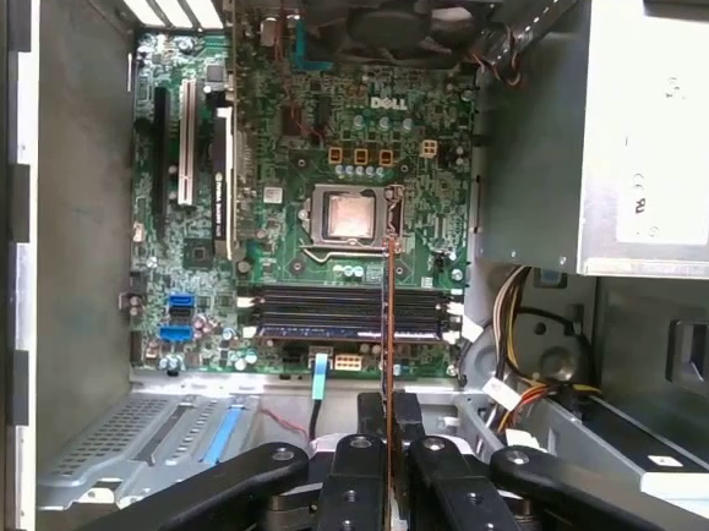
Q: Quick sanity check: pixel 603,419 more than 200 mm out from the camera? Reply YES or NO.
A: YES.
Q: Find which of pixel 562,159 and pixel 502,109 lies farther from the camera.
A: Pixel 502,109.
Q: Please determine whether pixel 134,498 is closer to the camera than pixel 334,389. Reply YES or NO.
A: YES.
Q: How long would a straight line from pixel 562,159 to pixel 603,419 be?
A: 167 mm.
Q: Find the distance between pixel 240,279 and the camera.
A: 352 mm.
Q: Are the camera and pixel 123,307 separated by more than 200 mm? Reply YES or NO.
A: YES.
